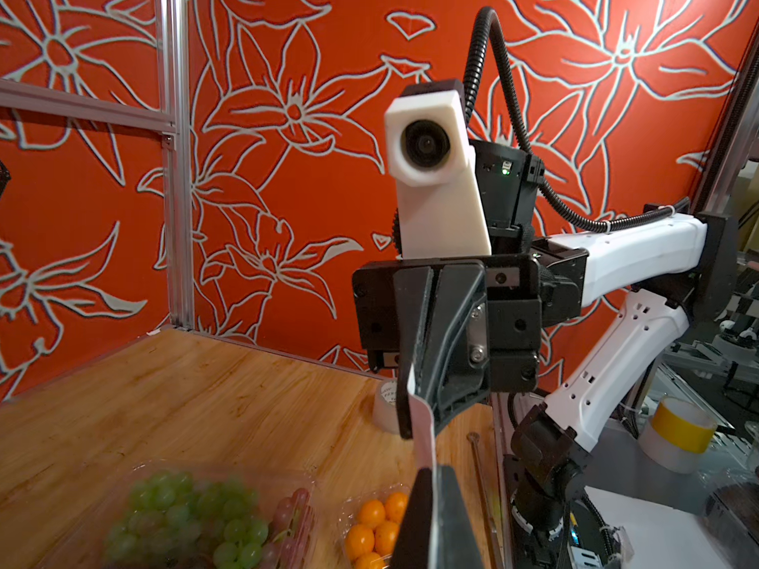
Getting the TCP in line with the grape box @ (203, 528) takes 206 mm left and 231 mm down.
Measured at the fingertips, my distance to the sheet @ (425, 429) is 17 mm.
